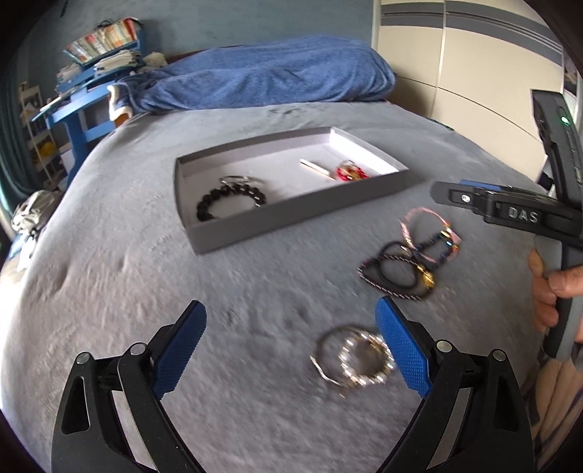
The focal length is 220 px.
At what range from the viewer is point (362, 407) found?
0.108 meters

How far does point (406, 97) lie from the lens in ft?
4.349

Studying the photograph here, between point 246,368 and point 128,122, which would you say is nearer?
point 246,368

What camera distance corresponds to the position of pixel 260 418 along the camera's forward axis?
0.346 feet

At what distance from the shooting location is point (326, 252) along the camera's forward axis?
0.209 meters

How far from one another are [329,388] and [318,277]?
0.093m

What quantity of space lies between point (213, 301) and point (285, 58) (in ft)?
3.863

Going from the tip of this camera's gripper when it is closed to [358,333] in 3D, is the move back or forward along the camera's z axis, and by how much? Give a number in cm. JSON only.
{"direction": "forward", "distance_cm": 1.9}

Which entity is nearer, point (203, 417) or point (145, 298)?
point (203, 417)

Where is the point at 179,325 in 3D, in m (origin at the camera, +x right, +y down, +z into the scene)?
(-0.048, 0.036, 0.083)

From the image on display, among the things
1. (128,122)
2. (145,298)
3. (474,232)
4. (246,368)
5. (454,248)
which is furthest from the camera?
(128,122)

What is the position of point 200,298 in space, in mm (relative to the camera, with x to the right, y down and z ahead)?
(-76, 48, 171)

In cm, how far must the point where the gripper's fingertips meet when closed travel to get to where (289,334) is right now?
3.9

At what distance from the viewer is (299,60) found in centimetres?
83.3

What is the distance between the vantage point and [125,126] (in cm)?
56.0

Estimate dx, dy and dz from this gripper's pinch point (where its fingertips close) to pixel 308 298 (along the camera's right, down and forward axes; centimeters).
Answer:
(1.4, 1.1, 4.3)

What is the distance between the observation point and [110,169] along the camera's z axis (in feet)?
1.190

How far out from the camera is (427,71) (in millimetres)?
1029

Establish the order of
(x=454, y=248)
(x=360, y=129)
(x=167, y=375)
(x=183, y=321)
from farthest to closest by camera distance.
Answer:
(x=360, y=129)
(x=454, y=248)
(x=183, y=321)
(x=167, y=375)

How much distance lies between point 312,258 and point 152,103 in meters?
0.991

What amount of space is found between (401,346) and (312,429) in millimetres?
80

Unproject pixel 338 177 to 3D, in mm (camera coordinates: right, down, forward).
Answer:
(67, -91, 310)

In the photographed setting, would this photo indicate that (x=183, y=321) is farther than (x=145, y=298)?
No

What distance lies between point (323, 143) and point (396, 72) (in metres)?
1.704

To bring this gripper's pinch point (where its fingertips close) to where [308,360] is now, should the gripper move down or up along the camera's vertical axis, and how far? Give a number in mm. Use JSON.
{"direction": "down", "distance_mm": 46}

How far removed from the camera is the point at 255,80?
0.787 meters

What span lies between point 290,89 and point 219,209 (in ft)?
2.805
